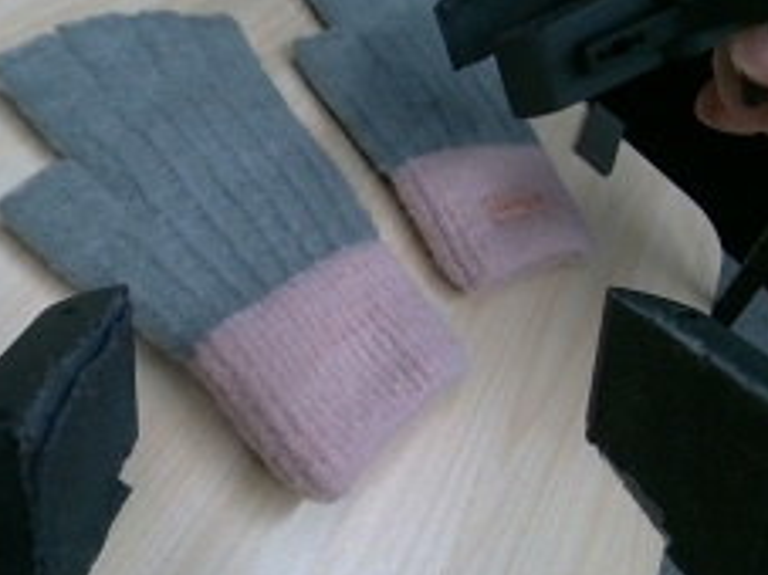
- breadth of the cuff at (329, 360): 5.1 cm
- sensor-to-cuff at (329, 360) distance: 19.9 cm
